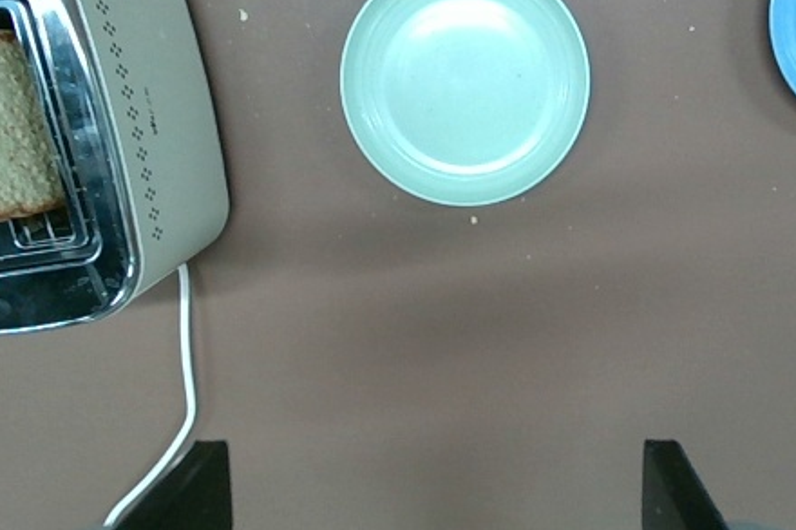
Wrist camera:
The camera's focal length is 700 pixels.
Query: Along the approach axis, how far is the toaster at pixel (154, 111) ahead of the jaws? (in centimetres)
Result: 31.3 cm
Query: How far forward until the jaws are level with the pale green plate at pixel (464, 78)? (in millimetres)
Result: 421 mm
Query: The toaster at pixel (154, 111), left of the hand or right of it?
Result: left
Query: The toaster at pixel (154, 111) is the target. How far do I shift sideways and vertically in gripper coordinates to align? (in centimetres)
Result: left by 21.1 cm / up by 8.8 cm
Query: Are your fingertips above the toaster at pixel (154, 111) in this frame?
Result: no
